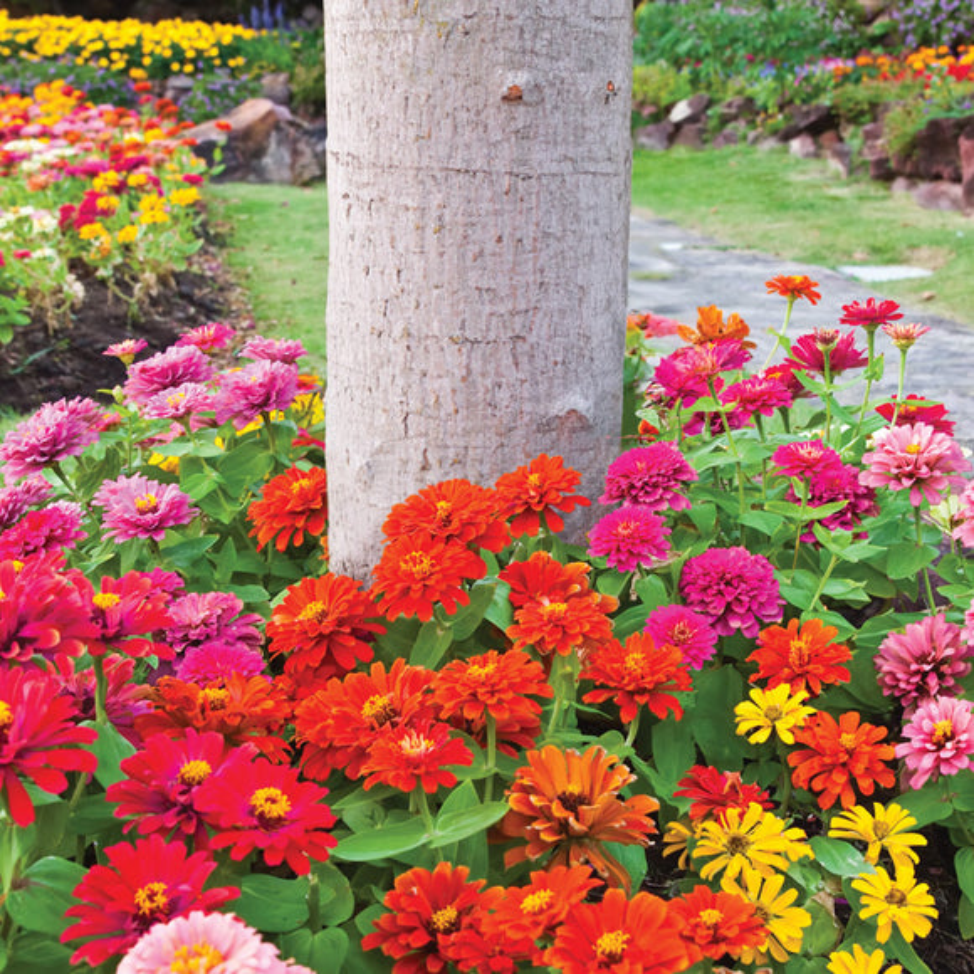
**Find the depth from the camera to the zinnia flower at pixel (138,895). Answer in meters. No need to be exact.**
The z-distance from the camera to the zinnia flower at pixel (138,895) is 0.75m.

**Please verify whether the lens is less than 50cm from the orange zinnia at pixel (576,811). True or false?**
false

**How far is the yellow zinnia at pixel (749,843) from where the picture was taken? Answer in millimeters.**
The yellow zinnia at pixel (749,843) is at a depth of 889mm.

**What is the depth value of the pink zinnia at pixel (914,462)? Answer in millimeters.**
The pink zinnia at pixel (914,462) lies at roughly 984mm from the camera.

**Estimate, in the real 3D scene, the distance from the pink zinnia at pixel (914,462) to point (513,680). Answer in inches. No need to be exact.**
The straight-line distance between the pink zinnia at pixel (914,462) and point (513,680) is 12in.

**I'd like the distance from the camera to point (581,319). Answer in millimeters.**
Point (581,319) appears at a camera distance of 1082mm.

